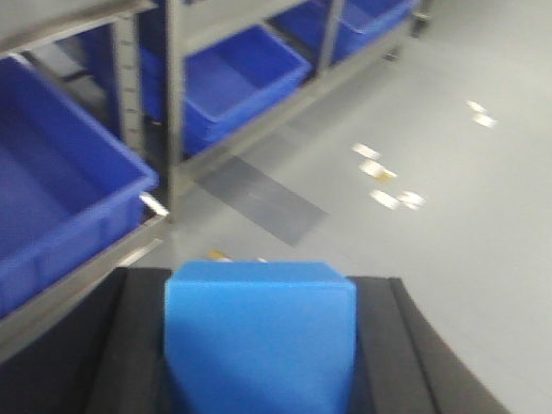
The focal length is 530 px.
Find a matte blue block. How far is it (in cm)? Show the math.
Pixel: (261, 332)
Edges: (168, 366), (352, 368)
Size in the image = √((352 − 168)² + (368 − 366)²) = 184 px
Actual size ≈ 3.3 cm
Depth = focal length × actual size / size in the image = 530 × 3.3 / 184 = 9.5 cm
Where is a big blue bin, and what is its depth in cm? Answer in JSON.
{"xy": [26, 188], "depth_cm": 104.6}
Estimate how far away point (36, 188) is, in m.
1.05
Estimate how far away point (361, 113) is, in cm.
188.6
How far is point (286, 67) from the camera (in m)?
1.54
